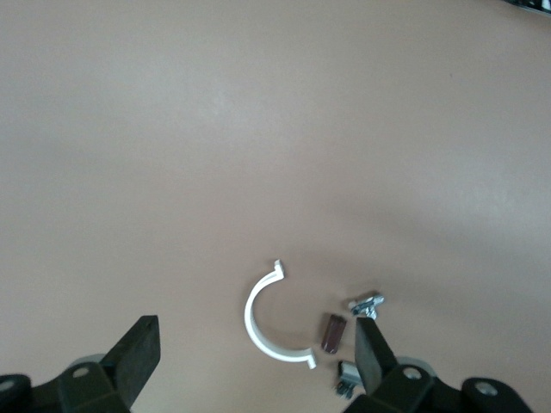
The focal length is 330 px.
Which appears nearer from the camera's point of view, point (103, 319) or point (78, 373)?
point (78, 373)

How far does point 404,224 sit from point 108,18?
59.7cm

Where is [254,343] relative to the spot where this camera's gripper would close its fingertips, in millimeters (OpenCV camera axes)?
(-33, 184, 448)

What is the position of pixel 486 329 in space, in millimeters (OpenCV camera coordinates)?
(361, 206, 571)

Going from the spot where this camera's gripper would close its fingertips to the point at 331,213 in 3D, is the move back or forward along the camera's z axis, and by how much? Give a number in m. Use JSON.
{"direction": "forward", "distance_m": 0.399}

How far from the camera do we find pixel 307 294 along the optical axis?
589 millimetres

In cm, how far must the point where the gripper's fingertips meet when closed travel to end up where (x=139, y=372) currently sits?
5.5

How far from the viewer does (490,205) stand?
1.767 ft

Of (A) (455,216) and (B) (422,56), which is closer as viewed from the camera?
(B) (422,56)

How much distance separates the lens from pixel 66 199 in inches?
23.61

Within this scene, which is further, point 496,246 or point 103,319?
point 103,319

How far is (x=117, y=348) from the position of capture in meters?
0.121

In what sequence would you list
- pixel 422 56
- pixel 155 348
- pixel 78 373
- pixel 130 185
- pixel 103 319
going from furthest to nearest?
pixel 103 319
pixel 130 185
pixel 422 56
pixel 155 348
pixel 78 373

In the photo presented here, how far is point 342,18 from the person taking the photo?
514 mm

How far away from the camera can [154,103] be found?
0.559 meters

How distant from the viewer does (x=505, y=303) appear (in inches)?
22.10

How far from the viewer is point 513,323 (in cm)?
56.5

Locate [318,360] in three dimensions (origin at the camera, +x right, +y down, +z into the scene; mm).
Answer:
(73, 275, 607)

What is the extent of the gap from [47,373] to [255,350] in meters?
0.426

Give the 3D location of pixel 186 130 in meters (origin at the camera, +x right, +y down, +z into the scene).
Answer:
(-0.155, -0.135, 0.562)

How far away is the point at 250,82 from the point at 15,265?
55.8cm

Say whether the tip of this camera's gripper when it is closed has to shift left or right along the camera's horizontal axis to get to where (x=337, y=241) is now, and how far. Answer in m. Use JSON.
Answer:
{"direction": "right", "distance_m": 0.111}

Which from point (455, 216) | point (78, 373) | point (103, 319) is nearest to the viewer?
point (78, 373)

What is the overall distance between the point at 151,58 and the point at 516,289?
722 mm

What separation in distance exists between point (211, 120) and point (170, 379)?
0.494 meters

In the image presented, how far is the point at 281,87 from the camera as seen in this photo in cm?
53.8

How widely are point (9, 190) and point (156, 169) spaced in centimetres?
28.6
